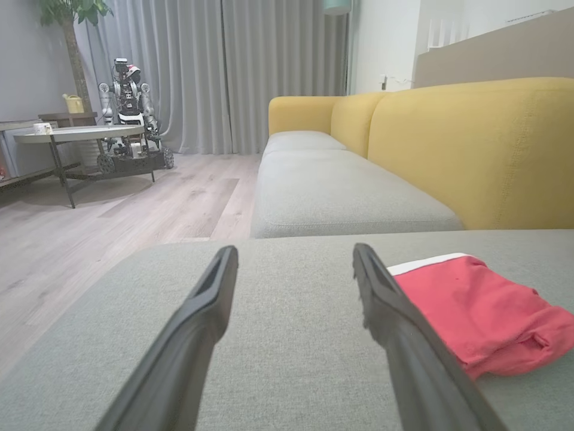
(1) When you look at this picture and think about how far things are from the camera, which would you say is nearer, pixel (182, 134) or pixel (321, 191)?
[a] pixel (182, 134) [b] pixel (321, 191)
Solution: [b] pixel (321, 191)
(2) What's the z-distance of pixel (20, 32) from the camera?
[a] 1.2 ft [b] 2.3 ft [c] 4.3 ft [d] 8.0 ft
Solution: [d] 8.0 ft
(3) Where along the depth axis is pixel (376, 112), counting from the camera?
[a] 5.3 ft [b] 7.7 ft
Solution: [a] 5.3 ft
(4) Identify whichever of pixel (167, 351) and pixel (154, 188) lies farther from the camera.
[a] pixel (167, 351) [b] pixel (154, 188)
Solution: [b] pixel (154, 188)
